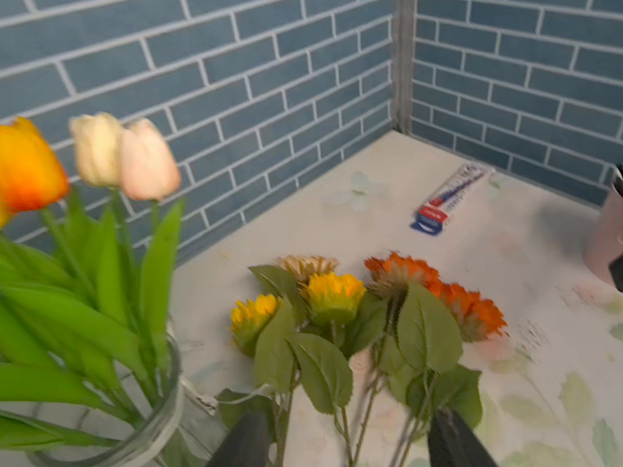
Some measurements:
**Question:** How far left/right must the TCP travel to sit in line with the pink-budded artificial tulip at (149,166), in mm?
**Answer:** 118 millimeters to the left.

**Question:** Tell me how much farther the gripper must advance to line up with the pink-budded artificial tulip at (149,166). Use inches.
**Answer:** ~5.8 inches.

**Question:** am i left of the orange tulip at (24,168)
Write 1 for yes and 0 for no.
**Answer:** 0

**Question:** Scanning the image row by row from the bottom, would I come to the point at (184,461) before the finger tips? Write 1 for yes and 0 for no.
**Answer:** 1.

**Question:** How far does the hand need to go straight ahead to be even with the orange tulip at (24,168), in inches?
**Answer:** ~4.7 inches.

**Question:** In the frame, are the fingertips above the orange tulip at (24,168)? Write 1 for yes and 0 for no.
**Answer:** 0.

